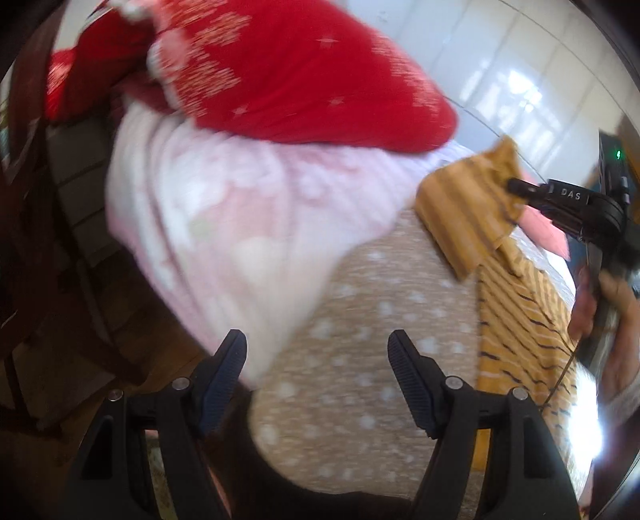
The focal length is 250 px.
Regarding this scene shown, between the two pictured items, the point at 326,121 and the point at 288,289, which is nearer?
the point at 288,289

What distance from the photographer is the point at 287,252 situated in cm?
21.3

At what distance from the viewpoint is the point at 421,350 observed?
188mm

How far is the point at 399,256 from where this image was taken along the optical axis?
250mm

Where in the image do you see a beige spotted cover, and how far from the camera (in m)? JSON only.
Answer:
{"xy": [360, 400], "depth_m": 0.185}

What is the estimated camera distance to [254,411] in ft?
0.504

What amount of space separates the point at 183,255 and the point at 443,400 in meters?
0.276

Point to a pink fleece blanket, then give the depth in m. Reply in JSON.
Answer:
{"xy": [224, 224], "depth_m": 0.219}

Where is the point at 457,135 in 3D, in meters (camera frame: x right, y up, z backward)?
(1.238, 1.172, -1.690)

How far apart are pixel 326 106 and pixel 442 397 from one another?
0.353 meters

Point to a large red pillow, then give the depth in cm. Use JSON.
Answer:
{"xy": [300, 80], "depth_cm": 23.9}

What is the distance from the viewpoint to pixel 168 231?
0.822ft

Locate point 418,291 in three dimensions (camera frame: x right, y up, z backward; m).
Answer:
(0.098, -0.023, -0.223)

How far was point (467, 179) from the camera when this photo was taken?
0.260m

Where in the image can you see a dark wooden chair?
(28, 200)

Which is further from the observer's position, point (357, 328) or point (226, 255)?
point (226, 255)

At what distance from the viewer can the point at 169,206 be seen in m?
0.241

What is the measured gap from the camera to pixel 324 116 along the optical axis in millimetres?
307

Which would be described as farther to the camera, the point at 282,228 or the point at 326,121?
the point at 326,121

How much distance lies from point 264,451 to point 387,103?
1.525 ft

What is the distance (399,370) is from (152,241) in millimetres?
302
